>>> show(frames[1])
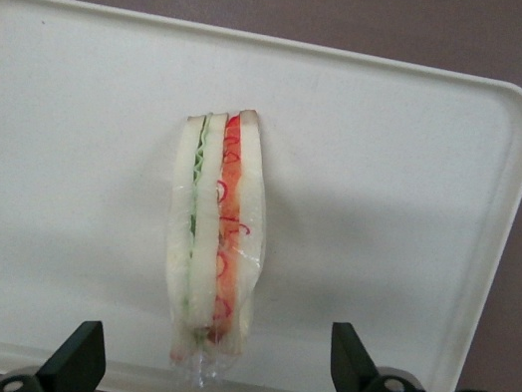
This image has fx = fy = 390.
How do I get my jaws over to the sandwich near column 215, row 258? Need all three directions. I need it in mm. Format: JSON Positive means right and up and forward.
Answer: {"right_mm": -5, "up_mm": 20, "forward_mm": 32}
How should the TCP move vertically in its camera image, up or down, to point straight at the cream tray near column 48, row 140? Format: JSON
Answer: {"answer": "up"}
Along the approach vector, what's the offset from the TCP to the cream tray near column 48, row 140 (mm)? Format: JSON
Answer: {"answer_mm": 111}
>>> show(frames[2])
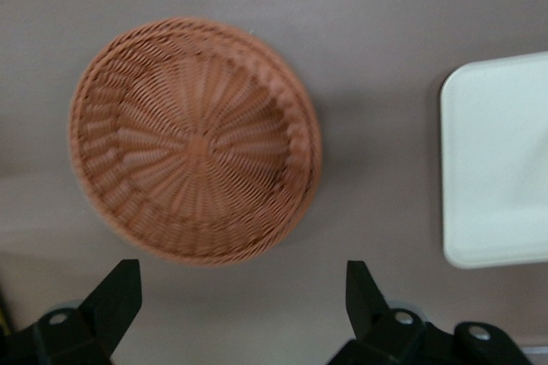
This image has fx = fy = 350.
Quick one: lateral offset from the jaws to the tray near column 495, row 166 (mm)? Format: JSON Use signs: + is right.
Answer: {"right_mm": 291}
